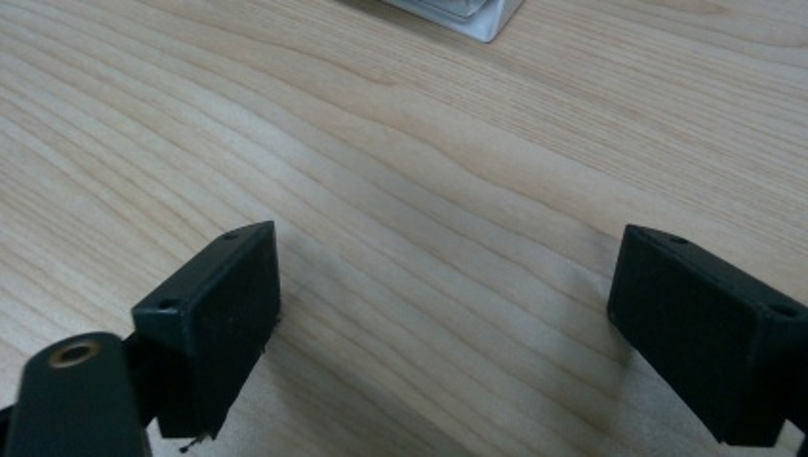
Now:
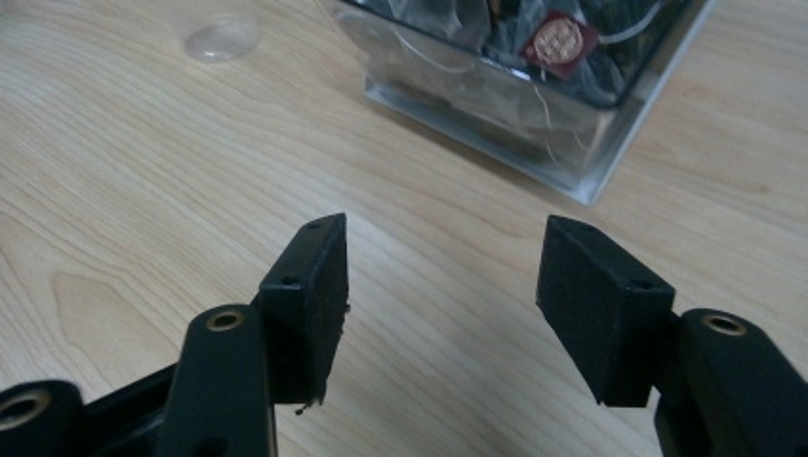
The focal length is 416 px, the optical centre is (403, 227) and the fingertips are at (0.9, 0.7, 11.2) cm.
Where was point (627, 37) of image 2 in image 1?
out of view
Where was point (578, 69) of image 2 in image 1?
out of view
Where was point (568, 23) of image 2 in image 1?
out of view
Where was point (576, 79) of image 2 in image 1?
out of view
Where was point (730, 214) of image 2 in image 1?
[673, 41]
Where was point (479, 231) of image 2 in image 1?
[339, 81]
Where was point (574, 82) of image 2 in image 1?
out of view
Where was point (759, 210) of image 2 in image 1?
[712, 34]
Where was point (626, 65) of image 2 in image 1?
out of view
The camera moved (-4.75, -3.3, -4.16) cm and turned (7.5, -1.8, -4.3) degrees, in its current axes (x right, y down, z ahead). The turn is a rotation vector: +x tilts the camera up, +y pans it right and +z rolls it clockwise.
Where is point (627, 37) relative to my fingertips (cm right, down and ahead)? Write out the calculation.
Same point in image 1: out of view, so can't triangulate
Estimated depth ~ 13.3 cm
Right of the camera ~ 7.3 cm
Down from the camera ~ -6.2 cm
From the fingertips = (right, down, depth) - fingertips = (7.3, -6.2, 13.3) - (0.9, 0.7, 11.2) = (6.4, -6.9, 2.1) cm
Between the fingers? no
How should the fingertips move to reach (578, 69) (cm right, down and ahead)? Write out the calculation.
Same point in image 1: out of view, so can't triangulate
Estimated depth ~ 13.7 cm
Right of the camera = (x - centre x) * depth / focal length = (578 - 403) * 13.7 / 416 = 5.8 cm
Down from the camera = (y - centre y) * depth / focal length = (69 - 227) * 13.7 / 416 = -5.2 cm
From the fingertips = (right, down, depth) - fingertips = (5.8, -5.2, 13.7) - (0.9, 0.7, 11.2) = (4.9, -5.9, 2.5) cm
Between the fingers? no
